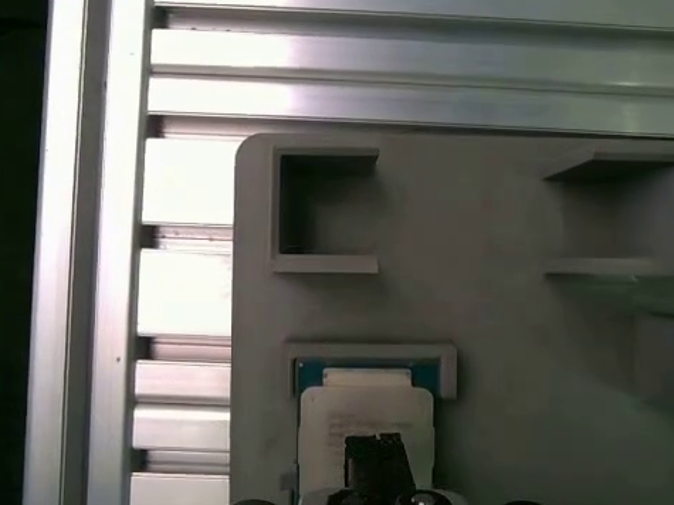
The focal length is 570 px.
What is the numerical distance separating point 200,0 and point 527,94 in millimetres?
124

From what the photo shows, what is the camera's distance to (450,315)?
19.5 centimetres

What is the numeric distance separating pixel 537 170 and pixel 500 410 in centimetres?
8.4

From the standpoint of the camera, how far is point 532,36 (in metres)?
0.204

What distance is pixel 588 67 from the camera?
20.4 centimetres

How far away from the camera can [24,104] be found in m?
1.029

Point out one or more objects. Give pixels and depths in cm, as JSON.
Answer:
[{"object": "chip", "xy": [331, 419], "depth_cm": 17.6}, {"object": "plate", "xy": [528, 363], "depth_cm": 19.5}]

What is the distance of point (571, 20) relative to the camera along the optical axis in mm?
203

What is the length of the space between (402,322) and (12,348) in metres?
1.045

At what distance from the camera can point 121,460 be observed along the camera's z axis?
7.92 inches

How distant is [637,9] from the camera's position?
20.3 cm

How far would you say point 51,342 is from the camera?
0.656 ft

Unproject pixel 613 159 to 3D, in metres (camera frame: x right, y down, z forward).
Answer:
(0.081, -0.027, 0.163)

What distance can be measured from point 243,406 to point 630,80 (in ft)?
0.597

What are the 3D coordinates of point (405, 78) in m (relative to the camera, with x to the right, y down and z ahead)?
(0.025, -0.063, 0.204)
